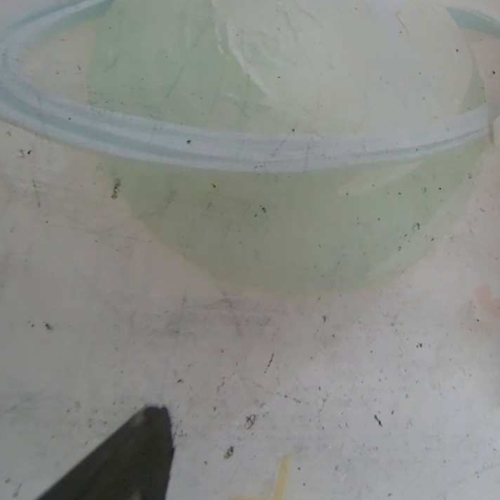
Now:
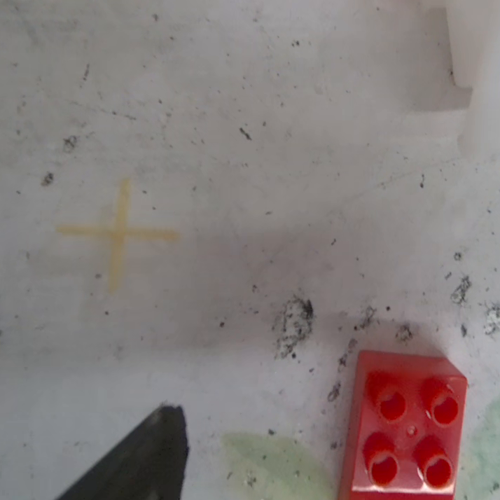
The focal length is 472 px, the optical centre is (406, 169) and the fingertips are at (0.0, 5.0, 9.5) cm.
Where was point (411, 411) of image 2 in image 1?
out of view
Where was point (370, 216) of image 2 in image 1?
out of view
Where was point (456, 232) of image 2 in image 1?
out of view
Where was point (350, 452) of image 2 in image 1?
out of view
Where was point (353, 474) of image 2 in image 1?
out of view
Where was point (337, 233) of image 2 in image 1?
out of view
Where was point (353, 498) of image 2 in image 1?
out of view
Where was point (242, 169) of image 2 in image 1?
[373, 452]
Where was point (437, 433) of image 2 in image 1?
out of view
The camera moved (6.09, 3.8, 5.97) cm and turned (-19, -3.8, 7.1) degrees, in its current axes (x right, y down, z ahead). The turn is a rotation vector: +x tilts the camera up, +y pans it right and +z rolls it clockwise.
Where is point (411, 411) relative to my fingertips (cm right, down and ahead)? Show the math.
In image 1: out of view, so can't triangulate
Depth by eye ≈ 13.5 cm
Right of the camera ≈ 0.2 cm
Down from the camera ≈ 6.5 cm
From the fingertips = (right, down, depth) - fingertips = (0.2, 6.5, 13.5) - (0.0, 5.0, 9.5) = (0.2, 1.5, 4.0) cm
Is that point where the fingertips would close? no
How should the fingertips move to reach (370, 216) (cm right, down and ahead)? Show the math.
In image 1: out of view, so can't triangulate
Depth by eye ≈ 15.6 cm
Right of the camera = (x - centre x) · depth / focal length = (370 - 406) · 15.6 / 472 = -1.2 cm
Down from the camera = (y - centre y) · depth / focal length = (216 - 169) · 15.6 / 472 = 1.6 cm
From the fingertips = (right, down, depth) - fingertips = (-1.2, 1.6, 15.6) - (0.0, 5.0, 9.5) = (-1.2, -3.4, 6.1) cm
Is that point where the fingertips would close? no
